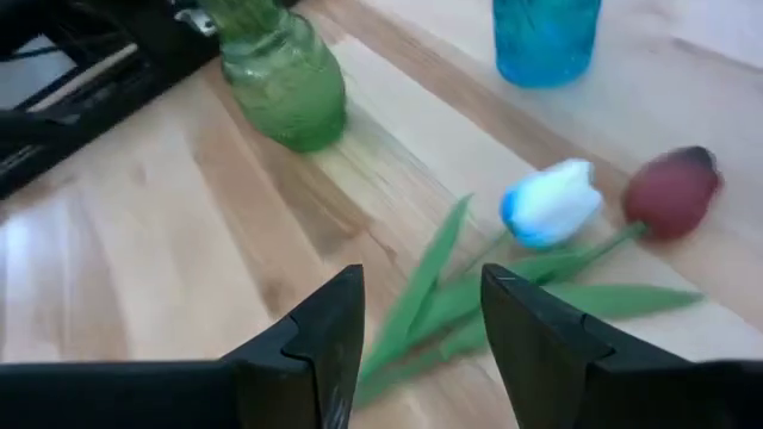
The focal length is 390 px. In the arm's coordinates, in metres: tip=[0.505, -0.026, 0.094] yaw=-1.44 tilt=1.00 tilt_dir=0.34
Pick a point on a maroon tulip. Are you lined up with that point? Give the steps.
Maroon tulip: pixel (674, 185)
Spot straight below the gripper: (471, 362)
Error right in the image ≈ 0.101 m
Error up in the image ≈ 0.061 m
Image right, in the arm's axes = (cos(yaw), sin(yaw)) = (cos(-1.44), sin(-1.44)) = (0.130, -0.991)
Image up, in the arm's axes = (-sin(yaw), cos(yaw)) = (0.991, 0.130)
Move = error right × image right + error up × image up = 0.101 × (0.130, -0.991) + 0.061 × (0.991, 0.130) = (0.074, -0.092) m
Goal = tip + move = (0.505, -0.026) + (0.074, -0.092) = (0.579, -0.118) m
Distance to move = √(0.074² + (-0.092)²) = 0.118 m
Lined up (within 0.02 m)? 0.118 ≥ 0.02, so no
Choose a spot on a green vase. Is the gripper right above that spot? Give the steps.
Green vase: pixel (281, 72)
Spot straight below the gripper: (471, 362)
Error right in the image ≈ -0.081 m
Error up in the image ≈ 0.152 m
Image right, in the arm's axes = (cos(yaw), sin(yaw)) = (cos(-1.44), sin(-1.44)) = (0.130, -0.991)
Image up, in the arm's axes = (-sin(yaw), cos(yaw)) = (0.991, 0.130)
Move = error right × image right + error up × image up = -0.081 × (0.130, -0.991) + 0.152 × (0.991, 0.130) = (0.140, 0.100) m
Goal = tip + move = (0.505, -0.026) + (0.140, 0.100) = (0.645, 0.074) m
Distance to move = √(0.140² + 0.100²) = 0.172 m
Lined up (within 0.02 m)? 0.172 ≥ 0.02, so no
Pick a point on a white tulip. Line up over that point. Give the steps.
White tulip: pixel (552, 201)
Spot straight below the gripper: (471, 362)
Error right in the image ≈ 0.048 m
Error up in the image ≈ 0.057 m
Image right, in the arm's axes = (cos(yaw), sin(yaw)) = (cos(-1.44), sin(-1.44)) = (0.130, -0.991)
Image up, in the arm's axes = (-sin(yaw), cos(yaw)) = (0.991, 0.130)
Move = error right × image right + error up × image up = 0.048 × (0.130, -0.991) + 0.057 × (0.991, 0.130) = (0.063, -0.040) m
Goal = tip + move = (0.505, -0.026) + (0.063, -0.040) = (0.568, -0.066) m
Distance to move = √(0.063² + (-0.040)²) = 0.075 m
Already lined up (within 0.02 m)? 0.075 ≥ 0.02, so no
